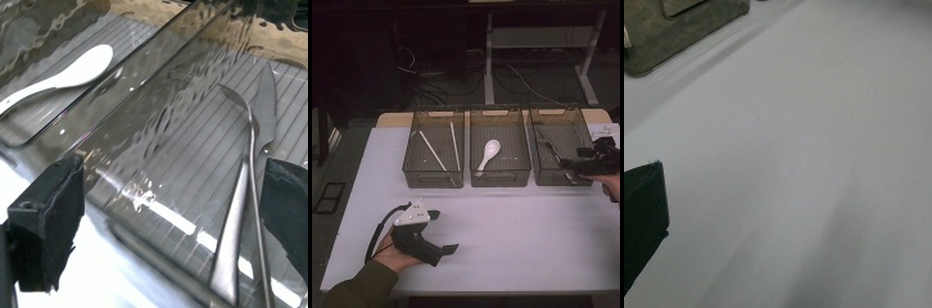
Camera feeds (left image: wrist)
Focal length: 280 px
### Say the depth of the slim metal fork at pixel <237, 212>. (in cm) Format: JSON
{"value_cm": 19.5}

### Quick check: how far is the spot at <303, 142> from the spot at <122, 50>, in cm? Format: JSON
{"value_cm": 21.4}

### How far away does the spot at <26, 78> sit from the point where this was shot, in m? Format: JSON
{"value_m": 0.308}

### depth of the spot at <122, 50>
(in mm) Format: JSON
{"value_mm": 322}

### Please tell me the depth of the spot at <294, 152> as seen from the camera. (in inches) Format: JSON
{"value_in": 8.8}

